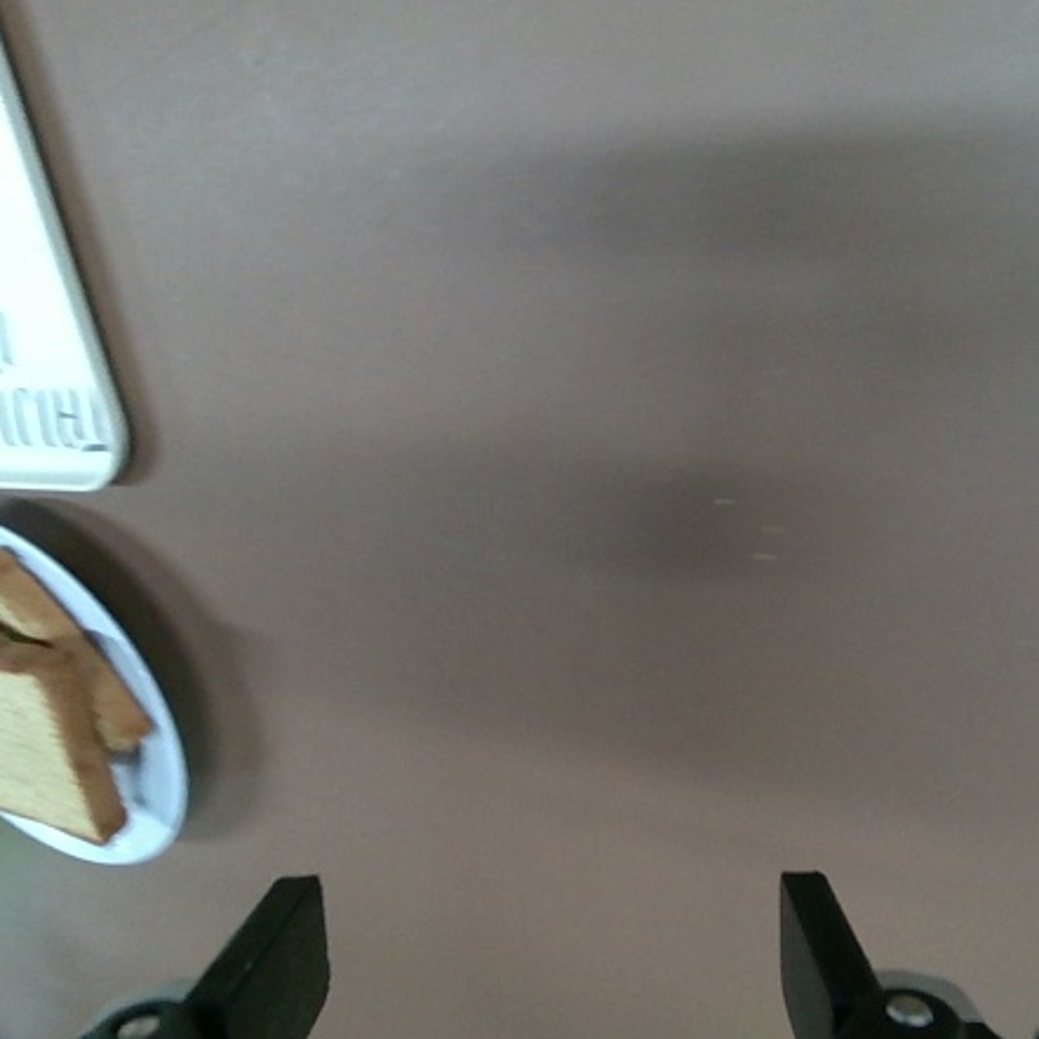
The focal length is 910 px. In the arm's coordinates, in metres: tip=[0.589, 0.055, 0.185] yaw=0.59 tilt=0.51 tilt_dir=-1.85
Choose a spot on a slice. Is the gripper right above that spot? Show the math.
Slice: at (5, 593)
Spot straight below the gripper: (785, 529)
Gap right in the image ~ -0.354 m
Gap up in the image ~ -0.066 m
Image right, in the arm's axes = (cos(yaw), sin(yaw)) = (cos(0.59), sin(0.59)) = (0.831, 0.556)
Image up, in the arm's axes = (-sin(yaw), cos(yaw)) = (-0.556, 0.831)
Move = gap right * image right + gap up * image up = -0.354 * (0.831, 0.556) + (-0.066) * (-0.556, 0.831) = (-0.257, -0.252) m
Target = tip + move = (0.589, 0.055) + (-0.257, -0.252) = (0.332, -0.197) m
Distance to move = sqrt((-0.257)**2 + (-0.252)**2) = 0.360 m
Lined up (within 0.02 m)? 0.360 >= 0.02, so no
